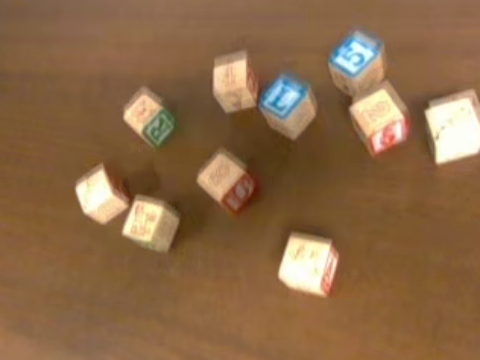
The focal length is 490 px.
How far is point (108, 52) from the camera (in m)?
0.537
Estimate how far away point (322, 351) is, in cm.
34.0
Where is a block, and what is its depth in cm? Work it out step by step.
Pixel: (309, 263)
Endpoints: (302, 291), (316, 237)
Size in the image = √((316 − 302)² + (291 − 237)²) = 56 px
Physical size ≈ 3.8 cm
Depth = focal length × physical size ÷ size in the image = 490 × 3.8 ÷ 56 = 33.2 cm
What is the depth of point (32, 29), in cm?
60.4
